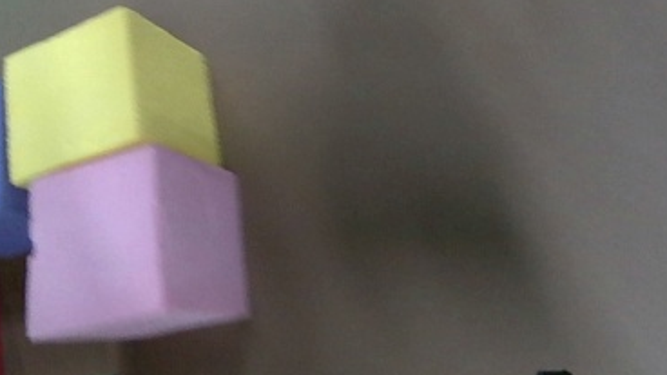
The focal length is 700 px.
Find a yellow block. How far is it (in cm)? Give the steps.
Pixel: (113, 82)
Edge pixels: (7, 104), (208, 81)
Apparent size = sqrt((208 - 7)^2 + (104 - 81)^2) = 202 px
True size ≈ 8.3 cm
Depth = focal length * true size / apparent size = 700 * 8.3 / 202 = 28.8 cm
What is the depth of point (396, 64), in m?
0.30
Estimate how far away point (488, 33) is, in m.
0.29
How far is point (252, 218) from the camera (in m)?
0.30
